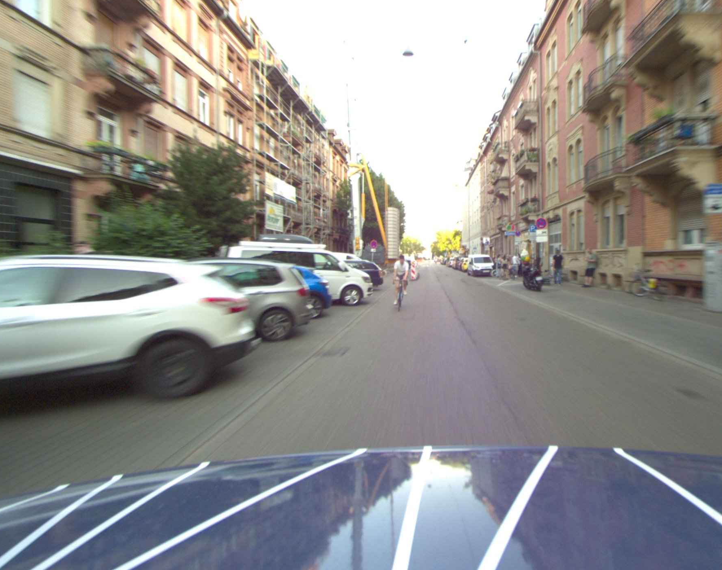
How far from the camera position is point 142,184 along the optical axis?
54.2 feet

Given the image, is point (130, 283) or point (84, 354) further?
point (130, 283)

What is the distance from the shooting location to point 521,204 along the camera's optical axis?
2538cm

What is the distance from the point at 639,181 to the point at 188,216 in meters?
15.7

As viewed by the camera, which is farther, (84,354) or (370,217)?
(370,217)

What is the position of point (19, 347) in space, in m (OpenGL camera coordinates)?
(-3.08, -0.55, -4.17)

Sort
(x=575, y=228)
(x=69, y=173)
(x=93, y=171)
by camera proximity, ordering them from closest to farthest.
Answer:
(x=69, y=173) → (x=93, y=171) → (x=575, y=228)

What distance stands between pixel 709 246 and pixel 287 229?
28.6m

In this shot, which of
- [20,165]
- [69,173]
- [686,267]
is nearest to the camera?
[686,267]

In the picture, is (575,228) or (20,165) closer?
(20,165)

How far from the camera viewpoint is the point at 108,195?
48.3 feet

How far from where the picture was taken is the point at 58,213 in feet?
47.0

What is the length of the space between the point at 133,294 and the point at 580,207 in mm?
18633

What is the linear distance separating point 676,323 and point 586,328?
2304 mm

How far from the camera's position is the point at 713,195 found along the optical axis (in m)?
7.41

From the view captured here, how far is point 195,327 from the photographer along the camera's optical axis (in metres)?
4.65

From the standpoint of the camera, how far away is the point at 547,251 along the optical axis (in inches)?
881

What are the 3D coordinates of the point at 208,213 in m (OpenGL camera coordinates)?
(-6.10, 3.07, -16.82)

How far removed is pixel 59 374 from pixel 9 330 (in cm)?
58

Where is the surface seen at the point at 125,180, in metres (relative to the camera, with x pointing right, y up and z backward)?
(-8.45, 3.98, -15.47)

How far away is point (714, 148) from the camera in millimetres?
7957

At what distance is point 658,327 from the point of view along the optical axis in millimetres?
7157

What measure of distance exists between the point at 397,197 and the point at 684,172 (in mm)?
43836
